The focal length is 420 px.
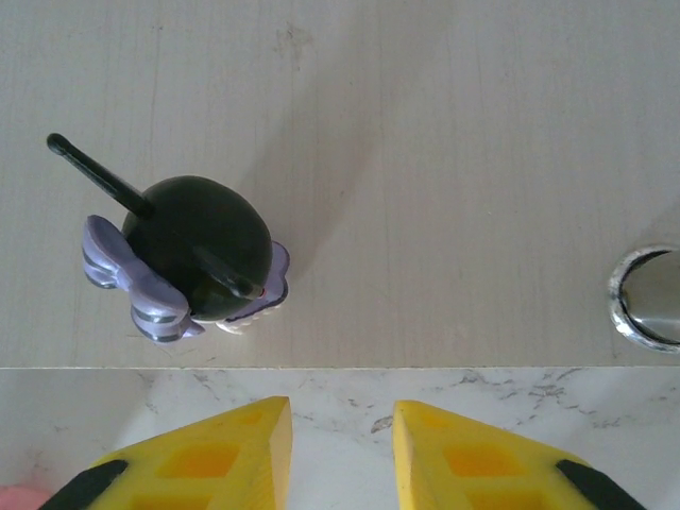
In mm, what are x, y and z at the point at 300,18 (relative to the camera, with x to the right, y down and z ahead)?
(-14, -83, 143)

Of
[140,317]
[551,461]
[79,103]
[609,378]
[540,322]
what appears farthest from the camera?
[609,378]

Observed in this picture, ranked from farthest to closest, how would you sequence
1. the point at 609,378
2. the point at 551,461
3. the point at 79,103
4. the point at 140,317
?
the point at 609,378 → the point at 79,103 → the point at 140,317 → the point at 551,461

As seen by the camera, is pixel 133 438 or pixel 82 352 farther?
pixel 133 438

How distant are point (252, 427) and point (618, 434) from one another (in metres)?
0.172

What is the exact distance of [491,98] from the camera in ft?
0.434

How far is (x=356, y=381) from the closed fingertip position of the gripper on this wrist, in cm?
9.8

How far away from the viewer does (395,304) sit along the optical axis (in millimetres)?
127

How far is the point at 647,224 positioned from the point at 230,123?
134 mm

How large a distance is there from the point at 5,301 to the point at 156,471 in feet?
0.388

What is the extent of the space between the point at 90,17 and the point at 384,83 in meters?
0.112

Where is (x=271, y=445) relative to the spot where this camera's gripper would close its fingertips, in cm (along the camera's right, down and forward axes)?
(-1.2, -0.4, -2.1)

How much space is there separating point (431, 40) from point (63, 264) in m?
0.144

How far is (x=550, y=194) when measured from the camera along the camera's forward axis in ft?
0.415

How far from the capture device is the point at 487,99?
132mm

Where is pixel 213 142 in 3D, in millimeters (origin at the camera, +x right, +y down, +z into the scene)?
(-43, -39, 140)

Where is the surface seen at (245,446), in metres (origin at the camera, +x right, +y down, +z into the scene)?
(-0.015, 0.031, 0.068)

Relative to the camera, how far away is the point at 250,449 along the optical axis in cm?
6.7

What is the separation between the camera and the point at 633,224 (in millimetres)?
123

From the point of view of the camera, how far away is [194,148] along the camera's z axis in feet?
0.462

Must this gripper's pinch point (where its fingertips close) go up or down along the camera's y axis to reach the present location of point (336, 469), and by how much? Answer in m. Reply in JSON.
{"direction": "down", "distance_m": 0.057}

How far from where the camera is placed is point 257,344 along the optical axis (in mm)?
130

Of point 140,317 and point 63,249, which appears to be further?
point 63,249

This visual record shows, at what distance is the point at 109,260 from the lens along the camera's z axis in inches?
3.34

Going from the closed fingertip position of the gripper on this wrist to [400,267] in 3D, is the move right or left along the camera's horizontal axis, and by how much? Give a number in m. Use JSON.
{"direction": "right", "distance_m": 0.018}

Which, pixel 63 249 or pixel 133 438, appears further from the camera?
pixel 133 438

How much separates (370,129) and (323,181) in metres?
0.023
